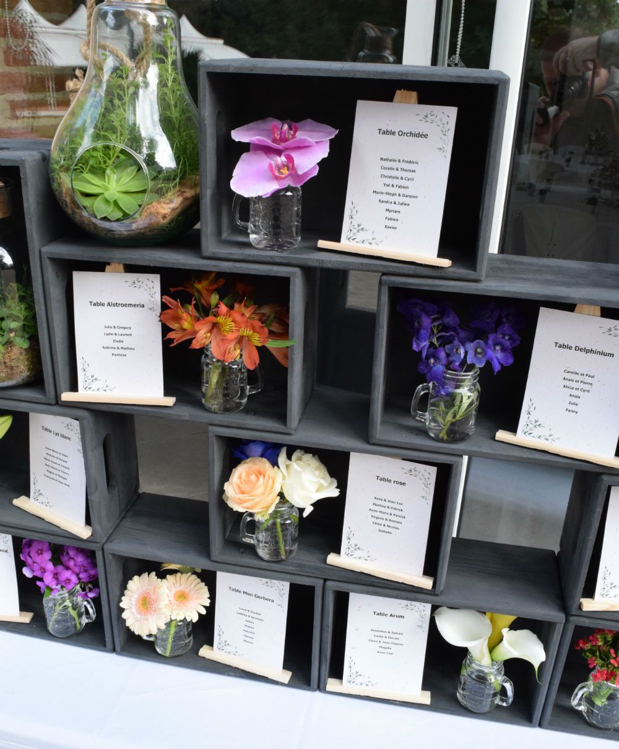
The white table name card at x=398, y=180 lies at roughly 1.035 meters from the camera.
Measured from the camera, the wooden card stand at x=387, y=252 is 1.046 meters away.
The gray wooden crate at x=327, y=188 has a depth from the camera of 1.173 meters.
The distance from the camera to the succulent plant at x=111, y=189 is 1.037 meters.
